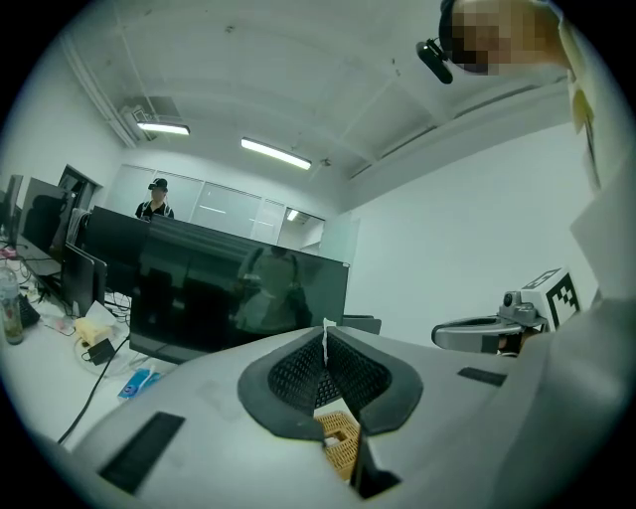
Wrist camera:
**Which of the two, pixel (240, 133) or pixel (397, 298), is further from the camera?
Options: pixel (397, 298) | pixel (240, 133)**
pixel (240, 133)

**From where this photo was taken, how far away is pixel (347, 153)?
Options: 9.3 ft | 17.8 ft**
9.3 ft

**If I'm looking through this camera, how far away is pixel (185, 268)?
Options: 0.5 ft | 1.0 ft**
1.0 ft

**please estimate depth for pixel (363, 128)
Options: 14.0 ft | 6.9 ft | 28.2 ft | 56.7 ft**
6.9 ft

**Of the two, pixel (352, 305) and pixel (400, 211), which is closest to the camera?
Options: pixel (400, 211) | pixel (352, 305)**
pixel (400, 211)

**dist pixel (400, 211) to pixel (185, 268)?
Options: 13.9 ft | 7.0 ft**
7.0 ft

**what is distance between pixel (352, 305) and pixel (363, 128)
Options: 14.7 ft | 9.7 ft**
9.7 ft

